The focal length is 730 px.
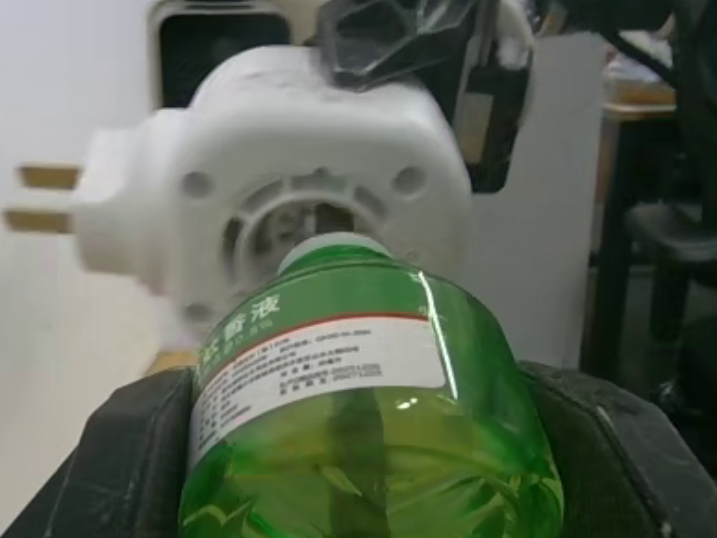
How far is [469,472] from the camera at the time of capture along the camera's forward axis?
7.3cm

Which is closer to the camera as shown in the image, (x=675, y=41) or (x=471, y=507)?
(x=471, y=507)

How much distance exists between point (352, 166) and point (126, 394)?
2.23 inches

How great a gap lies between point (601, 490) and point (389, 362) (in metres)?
0.024

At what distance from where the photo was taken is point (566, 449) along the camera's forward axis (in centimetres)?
7.9

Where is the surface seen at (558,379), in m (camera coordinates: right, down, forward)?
(0.023, 0.013, 0.085)

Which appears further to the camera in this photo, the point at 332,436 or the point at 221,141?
the point at 221,141

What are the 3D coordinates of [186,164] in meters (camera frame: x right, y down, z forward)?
(-0.028, -0.017, 0.118)

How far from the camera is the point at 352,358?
74 millimetres

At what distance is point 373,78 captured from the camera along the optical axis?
130mm

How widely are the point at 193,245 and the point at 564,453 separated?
2.80 inches

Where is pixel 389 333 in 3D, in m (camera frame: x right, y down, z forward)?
(0.003, 0.007, 0.077)

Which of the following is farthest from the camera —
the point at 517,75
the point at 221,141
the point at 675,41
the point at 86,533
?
the point at 675,41

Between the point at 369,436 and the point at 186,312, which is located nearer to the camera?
the point at 369,436

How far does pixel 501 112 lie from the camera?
0.185m

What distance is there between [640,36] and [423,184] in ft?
0.714

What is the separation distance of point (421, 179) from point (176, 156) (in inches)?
1.60

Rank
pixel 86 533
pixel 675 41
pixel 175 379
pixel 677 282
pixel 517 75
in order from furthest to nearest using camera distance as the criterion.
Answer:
pixel 677 282
pixel 675 41
pixel 517 75
pixel 175 379
pixel 86 533

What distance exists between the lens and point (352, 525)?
0.076 metres

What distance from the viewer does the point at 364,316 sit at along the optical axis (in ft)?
0.257

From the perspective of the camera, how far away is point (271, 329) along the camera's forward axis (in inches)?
3.17

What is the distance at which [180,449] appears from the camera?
0.078m
